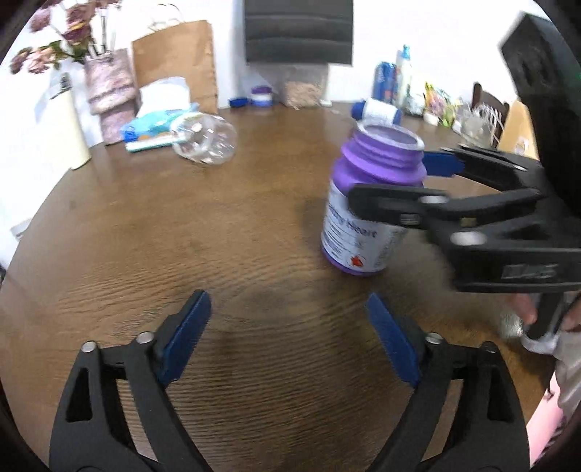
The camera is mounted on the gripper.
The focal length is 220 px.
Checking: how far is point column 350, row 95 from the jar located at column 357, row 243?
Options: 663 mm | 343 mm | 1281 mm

663 mm

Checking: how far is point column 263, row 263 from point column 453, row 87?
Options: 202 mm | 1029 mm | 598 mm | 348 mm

1029 mm

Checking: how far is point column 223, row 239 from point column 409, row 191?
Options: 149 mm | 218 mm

149 mm

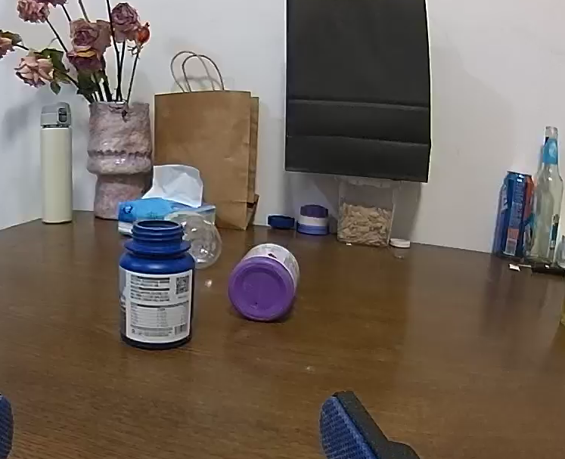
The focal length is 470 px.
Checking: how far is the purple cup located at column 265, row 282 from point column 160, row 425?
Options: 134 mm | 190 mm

190 mm

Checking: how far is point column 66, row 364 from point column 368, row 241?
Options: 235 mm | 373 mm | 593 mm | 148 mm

593 mm

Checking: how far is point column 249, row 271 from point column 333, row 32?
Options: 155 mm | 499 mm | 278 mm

499 mm

